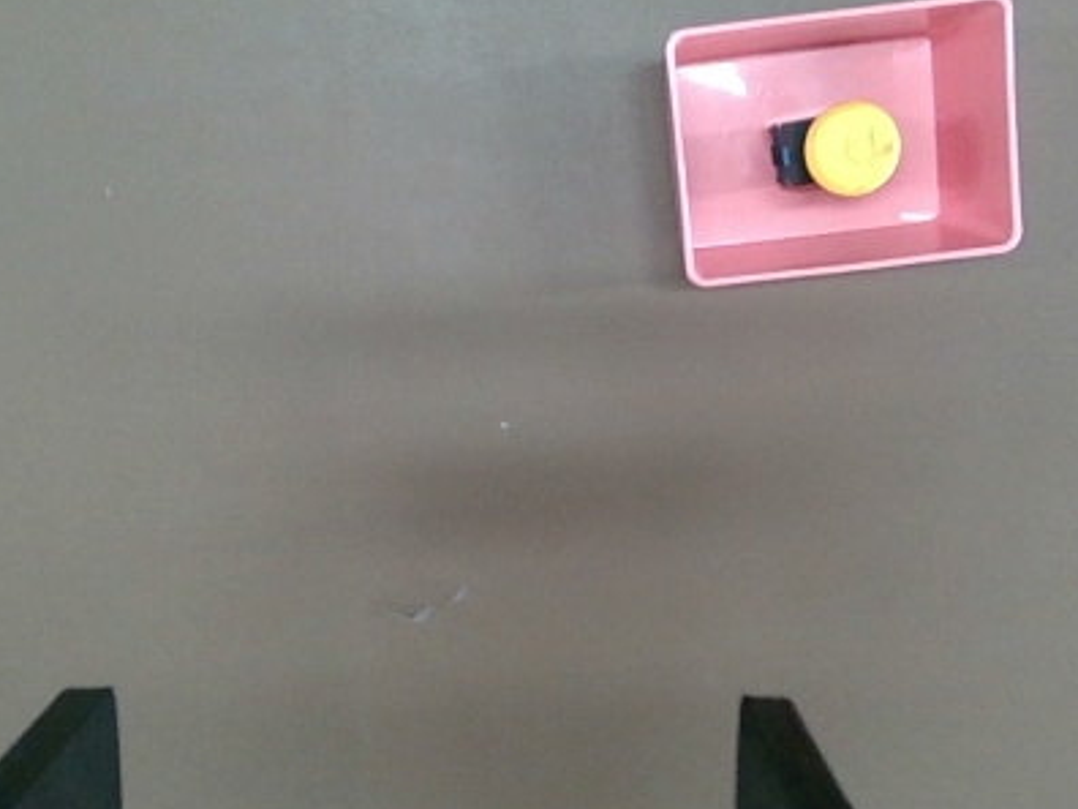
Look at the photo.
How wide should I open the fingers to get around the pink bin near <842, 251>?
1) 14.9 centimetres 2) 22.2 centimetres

1) 14.9 centimetres

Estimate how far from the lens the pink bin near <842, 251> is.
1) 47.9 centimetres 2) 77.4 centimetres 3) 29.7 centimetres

1) 47.9 centimetres

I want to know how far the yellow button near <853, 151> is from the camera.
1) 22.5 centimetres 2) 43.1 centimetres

2) 43.1 centimetres

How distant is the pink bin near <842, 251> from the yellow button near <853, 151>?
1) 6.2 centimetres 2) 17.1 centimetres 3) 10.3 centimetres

1) 6.2 centimetres

